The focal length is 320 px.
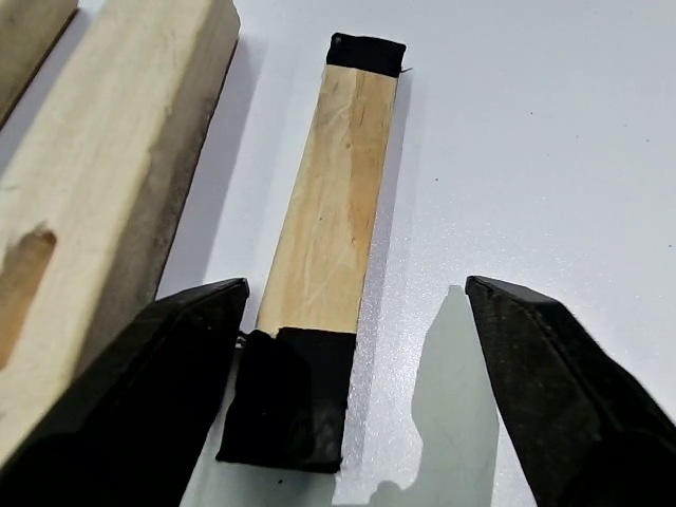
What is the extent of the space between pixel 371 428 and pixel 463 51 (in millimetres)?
158

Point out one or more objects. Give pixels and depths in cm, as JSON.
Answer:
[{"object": "short black-capped wooden crossbar", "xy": [333, 211], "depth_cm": 10.4}]

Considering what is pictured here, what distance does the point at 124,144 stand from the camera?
0.332 ft

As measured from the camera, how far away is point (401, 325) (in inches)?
4.20

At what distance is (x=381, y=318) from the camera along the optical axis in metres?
0.11

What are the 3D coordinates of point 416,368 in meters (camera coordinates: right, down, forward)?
(0.022, 0.031, 0.102)

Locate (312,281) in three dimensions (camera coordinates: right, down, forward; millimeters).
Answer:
(-10, 3, 96)

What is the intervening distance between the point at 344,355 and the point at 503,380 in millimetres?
40

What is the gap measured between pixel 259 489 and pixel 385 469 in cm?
3.5

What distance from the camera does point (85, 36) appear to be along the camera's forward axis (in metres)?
0.12

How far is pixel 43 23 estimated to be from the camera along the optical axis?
134 millimetres

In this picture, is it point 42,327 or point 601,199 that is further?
point 601,199

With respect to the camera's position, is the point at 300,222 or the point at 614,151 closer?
the point at 300,222

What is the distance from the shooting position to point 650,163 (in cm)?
12.8

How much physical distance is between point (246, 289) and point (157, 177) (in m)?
0.05

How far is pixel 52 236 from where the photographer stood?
0.297 ft

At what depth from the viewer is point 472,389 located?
10.0 cm
